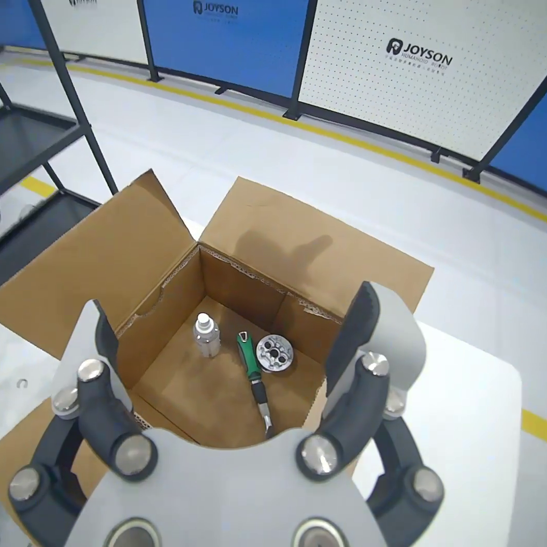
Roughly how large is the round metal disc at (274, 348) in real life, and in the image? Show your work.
True size ≈ 5.6 cm
Edge pixels: (274, 334), (274, 372)
Apparent size = 372 - 334 = 38 px
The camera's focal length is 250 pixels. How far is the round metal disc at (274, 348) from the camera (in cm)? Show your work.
Distance = focal length · true size / apparent size = 250 · 5.6 / 38 = 36.8 cm
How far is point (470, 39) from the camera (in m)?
1.29
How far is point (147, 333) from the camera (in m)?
0.37
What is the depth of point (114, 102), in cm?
211.7
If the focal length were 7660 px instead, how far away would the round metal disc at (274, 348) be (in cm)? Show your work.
Distance = focal length · true size / apparent size = 7660 · 5.6 / 38 = 1128.8 cm
